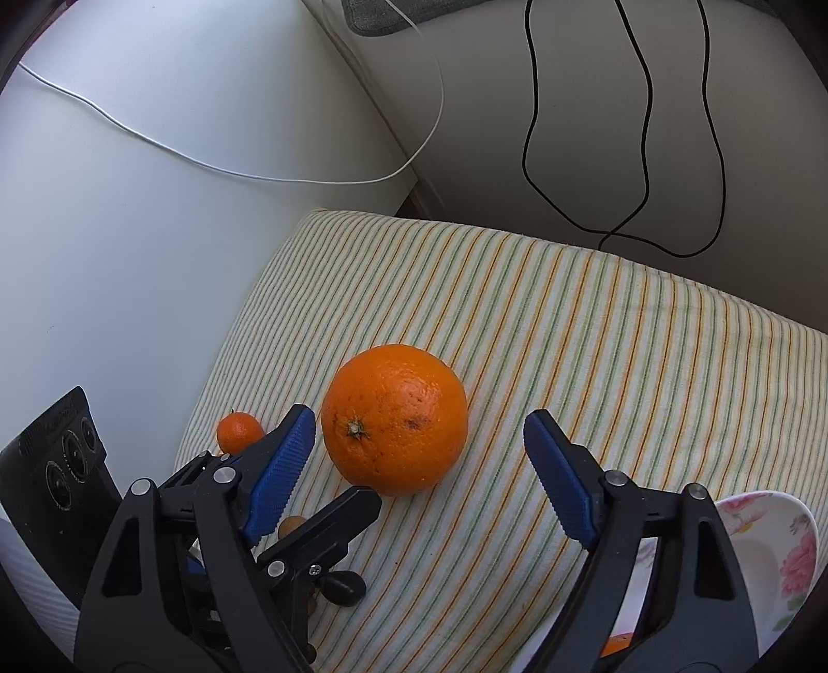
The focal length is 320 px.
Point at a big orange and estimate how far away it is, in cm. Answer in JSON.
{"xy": [395, 414], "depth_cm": 12.4}
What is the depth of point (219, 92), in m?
0.187
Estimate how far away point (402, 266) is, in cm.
21.9
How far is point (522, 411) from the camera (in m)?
0.147
